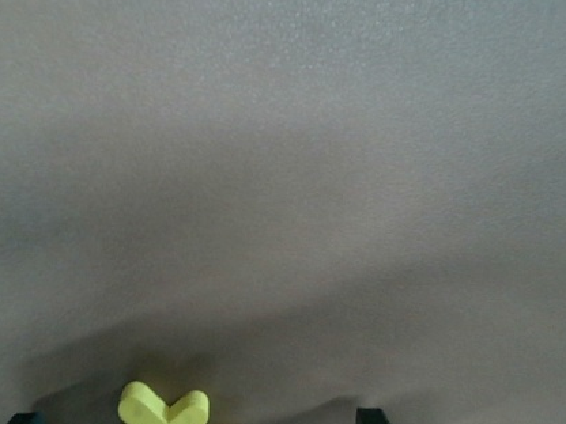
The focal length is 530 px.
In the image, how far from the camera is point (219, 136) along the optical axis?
0.13 m

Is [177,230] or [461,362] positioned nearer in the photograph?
[177,230]

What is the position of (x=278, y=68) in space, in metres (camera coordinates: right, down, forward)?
(-0.001, -0.035, 0.129)

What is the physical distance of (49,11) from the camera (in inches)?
4.67

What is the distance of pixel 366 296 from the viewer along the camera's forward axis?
5.73 inches

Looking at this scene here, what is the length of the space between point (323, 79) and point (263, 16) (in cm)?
2.1

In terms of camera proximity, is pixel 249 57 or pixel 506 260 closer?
pixel 249 57

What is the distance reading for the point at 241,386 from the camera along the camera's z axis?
14.6cm

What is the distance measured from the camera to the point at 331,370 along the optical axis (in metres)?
0.15

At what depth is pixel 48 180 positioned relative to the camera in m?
0.13

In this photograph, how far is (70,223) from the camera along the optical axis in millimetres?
129

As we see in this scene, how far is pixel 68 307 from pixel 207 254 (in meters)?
0.04

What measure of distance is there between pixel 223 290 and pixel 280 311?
0.055 feet

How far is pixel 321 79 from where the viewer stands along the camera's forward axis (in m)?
0.13

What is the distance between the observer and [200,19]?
0.408ft

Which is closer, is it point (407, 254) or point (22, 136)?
point (22, 136)

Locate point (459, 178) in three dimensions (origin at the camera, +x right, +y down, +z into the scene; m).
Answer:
(0.046, -0.009, 0.142)

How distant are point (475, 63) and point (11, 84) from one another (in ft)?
0.37

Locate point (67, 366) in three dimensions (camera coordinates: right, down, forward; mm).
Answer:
(-58, 42, 137)

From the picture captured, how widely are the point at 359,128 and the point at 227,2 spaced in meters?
0.04

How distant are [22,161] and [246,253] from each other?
6.1cm
